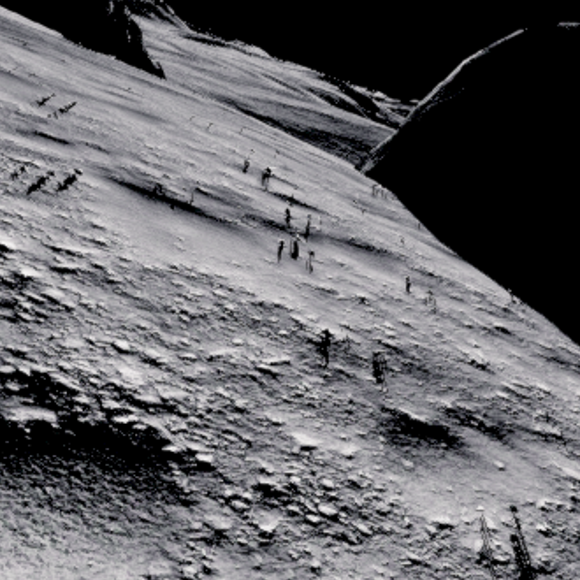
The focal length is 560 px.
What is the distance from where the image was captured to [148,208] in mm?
3906

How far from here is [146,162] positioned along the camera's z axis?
5324 millimetres

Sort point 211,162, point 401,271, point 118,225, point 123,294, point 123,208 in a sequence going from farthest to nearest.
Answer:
point 211,162
point 401,271
point 123,208
point 118,225
point 123,294

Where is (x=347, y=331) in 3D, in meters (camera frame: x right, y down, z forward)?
(0.30, 0.23, 2.96)

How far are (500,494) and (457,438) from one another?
1.11 ft

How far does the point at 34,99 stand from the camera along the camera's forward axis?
6.21 meters

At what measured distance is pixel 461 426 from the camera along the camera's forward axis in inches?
94.0

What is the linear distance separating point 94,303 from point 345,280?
6.75ft

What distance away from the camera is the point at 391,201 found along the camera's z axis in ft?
32.0

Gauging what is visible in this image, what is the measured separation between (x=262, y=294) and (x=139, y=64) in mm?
62321

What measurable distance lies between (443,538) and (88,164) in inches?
155

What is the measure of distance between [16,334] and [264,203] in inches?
151

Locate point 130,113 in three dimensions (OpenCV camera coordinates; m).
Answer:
(-1.97, -2.12, 7.53)

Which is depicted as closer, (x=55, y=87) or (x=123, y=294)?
(x=123, y=294)

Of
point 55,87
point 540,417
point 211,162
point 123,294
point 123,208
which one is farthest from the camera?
point 55,87

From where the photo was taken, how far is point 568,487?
221 cm

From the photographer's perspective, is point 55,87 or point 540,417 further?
point 55,87

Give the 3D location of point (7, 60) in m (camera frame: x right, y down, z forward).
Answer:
(-3.77, -2.97, 8.23)

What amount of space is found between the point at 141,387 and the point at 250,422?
37cm

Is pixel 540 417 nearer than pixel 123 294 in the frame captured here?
No

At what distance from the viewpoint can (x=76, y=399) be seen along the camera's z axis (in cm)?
160

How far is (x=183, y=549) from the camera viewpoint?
47.7 inches

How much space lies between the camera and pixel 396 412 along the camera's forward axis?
7.49 ft
